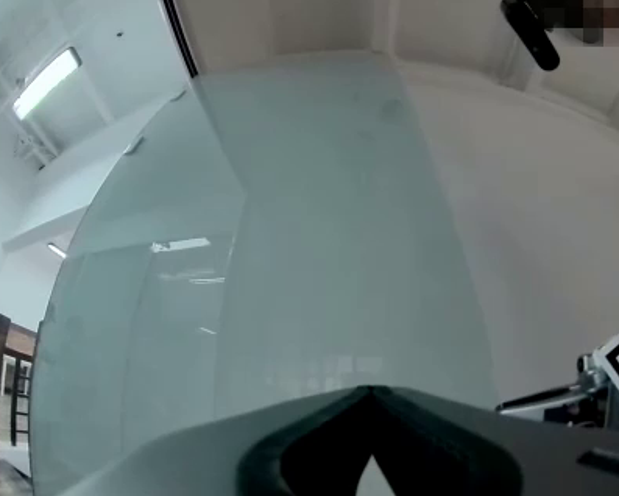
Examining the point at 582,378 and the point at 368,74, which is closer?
the point at 582,378

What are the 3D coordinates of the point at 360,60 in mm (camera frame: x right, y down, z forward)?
(165, -776, 824)

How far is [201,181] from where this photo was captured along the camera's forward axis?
54.8cm

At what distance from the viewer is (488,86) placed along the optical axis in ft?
5.057

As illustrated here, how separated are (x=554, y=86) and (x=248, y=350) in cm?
335.3

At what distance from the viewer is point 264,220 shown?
0.458 meters

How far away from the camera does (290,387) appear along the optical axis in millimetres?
313

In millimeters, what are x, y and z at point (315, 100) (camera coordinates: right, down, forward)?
(1, -445, 668)

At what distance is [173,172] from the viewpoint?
0.592m

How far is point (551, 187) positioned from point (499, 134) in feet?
1.267

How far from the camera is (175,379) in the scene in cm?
33.5

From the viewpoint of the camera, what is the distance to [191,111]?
2.536 feet

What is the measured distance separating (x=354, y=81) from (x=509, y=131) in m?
0.861

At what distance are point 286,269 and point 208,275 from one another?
0.141 meters

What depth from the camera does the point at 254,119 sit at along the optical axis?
0.657m

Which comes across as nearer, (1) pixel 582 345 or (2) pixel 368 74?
(1) pixel 582 345

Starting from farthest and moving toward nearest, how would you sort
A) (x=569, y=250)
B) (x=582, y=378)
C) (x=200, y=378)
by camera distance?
(x=569, y=250) > (x=200, y=378) > (x=582, y=378)
